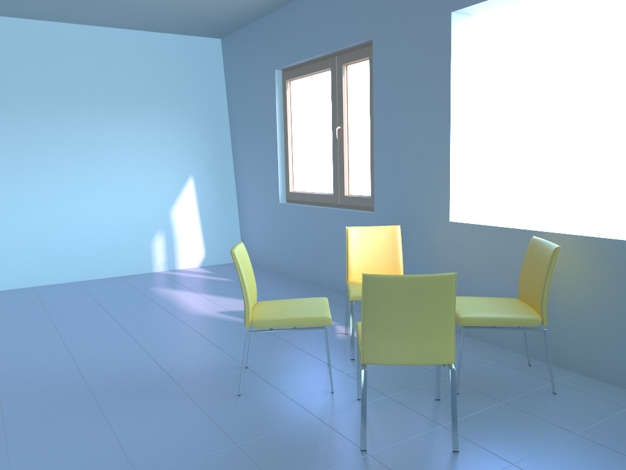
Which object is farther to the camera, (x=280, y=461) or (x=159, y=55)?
(x=159, y=55)

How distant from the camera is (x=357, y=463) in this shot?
201 cm

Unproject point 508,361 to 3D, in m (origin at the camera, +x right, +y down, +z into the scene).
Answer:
(1.07, 0.69, 2.97)

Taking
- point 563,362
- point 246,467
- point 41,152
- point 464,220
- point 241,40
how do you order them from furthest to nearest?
point 241,40 > point 41,152 > point 464,220 > point 563,362 > point 246,467

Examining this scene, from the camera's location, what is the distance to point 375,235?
3396 mm

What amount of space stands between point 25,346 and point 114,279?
1973mm

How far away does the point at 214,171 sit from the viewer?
19.8 ft

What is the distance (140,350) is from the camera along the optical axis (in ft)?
10.8

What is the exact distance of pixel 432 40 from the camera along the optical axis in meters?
3.41

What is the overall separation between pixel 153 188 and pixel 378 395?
3.86m

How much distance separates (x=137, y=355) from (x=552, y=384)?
2.27 meters

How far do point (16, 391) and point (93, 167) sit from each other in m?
3.07

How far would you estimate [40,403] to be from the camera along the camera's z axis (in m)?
2.59

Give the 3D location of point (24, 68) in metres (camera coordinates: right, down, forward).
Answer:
(-2.69, -1.55, 5.06)

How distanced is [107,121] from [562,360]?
461 centimetres

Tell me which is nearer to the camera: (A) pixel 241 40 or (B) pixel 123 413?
(B) pixel 123 413

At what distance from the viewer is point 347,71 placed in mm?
4341

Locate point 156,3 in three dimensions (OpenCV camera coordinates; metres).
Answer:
(-1.35, -2.01, 4.70)

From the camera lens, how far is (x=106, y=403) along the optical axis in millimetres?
2572

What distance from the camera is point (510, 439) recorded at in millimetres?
2150

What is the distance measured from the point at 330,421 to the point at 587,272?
1.47 metres

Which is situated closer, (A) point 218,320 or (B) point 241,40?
(A) point 218,320

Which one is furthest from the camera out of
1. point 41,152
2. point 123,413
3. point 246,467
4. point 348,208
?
point 41,152
